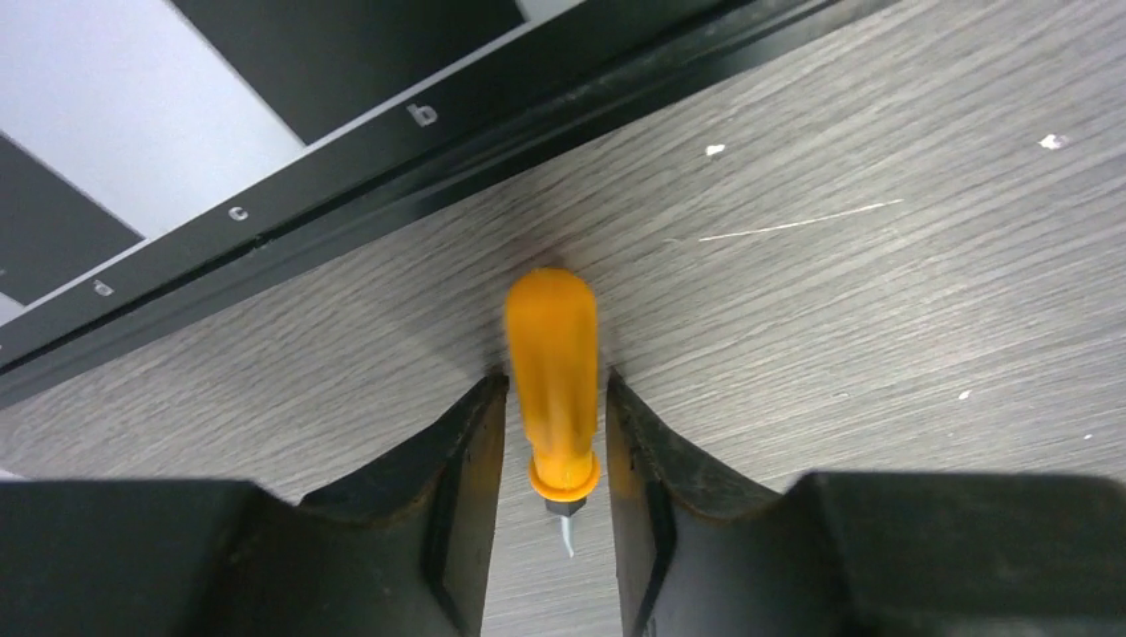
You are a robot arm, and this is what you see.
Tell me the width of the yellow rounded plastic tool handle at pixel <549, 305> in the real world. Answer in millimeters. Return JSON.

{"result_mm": 18}

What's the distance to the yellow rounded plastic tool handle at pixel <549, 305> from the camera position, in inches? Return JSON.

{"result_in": 4.5}

